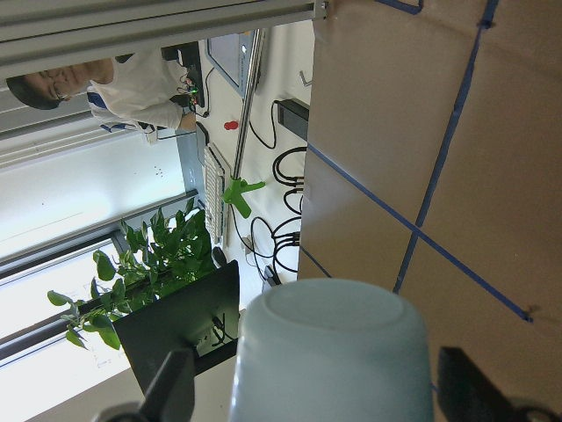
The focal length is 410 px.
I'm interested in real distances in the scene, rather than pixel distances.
Operator: Compute the norm of the vector from the point at (476, 103) to the point at (522, 312).
Robot: 22.8cm
Operator: Can you tell me which is farther away, the point at (409, 327) or the point at (46, 12)?
Robot: the point at (46, 12)
Operator: Where along the depth axis is the point at (522, 312), counting from the camera?
Robot: 43.7cm
Operator: How far is the point at (357, 100) from me, looking through this camera?
Robot: 53.6cm
Operator: Not the pixel distance, the real one: how far is the point at (508, 112) from the point at (357, 100)?
Robot: 20.4cm
Operator: Could you check if the point at (93, 75) is closer to the camera than 60cm? Yes or no?
Robot: no
Operator: Need depth of the point at (476, 103) from the camera.
Robot: 39.5cm
Operator: how far away is the point at (508, 112) from the camera in this shot
Robot: 37.1cm
